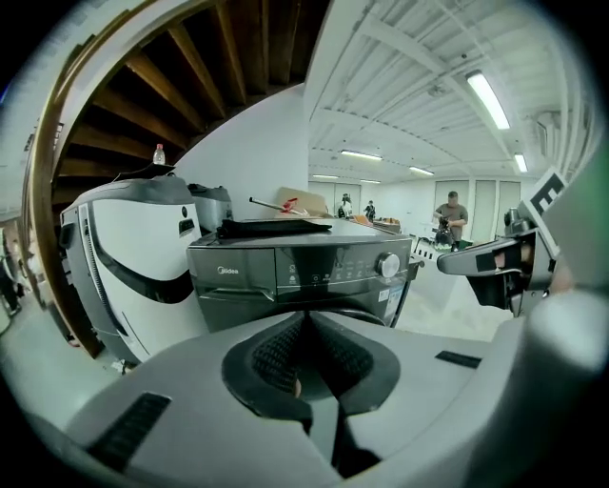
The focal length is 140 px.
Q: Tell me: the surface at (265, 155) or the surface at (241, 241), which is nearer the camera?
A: surface at (241, 241)
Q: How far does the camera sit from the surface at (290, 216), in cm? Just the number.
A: 116.2
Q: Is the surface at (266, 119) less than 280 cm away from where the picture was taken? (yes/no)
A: yes
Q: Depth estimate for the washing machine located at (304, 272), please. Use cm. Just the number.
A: 33.4
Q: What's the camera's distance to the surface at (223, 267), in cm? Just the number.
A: 30.0
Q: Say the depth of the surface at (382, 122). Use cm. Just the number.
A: 243.2
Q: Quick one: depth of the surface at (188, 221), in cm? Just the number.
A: 60.9
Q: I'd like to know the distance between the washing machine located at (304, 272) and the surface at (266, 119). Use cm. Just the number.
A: 208.2
